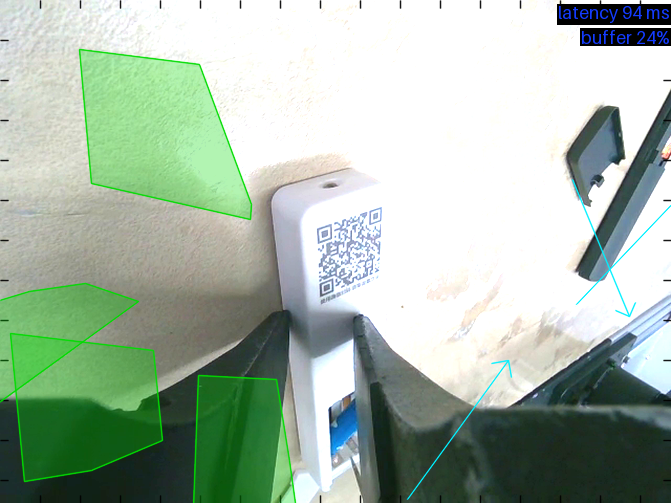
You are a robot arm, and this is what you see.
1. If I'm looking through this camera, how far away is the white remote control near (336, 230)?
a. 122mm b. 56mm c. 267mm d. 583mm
a
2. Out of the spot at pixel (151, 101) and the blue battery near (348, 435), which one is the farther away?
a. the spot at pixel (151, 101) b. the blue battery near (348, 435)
b
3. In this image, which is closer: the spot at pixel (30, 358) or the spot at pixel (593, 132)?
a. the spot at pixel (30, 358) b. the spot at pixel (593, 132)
a
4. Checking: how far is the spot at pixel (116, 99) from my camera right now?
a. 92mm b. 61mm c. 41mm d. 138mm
a
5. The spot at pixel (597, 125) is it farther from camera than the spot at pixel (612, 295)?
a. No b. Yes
a
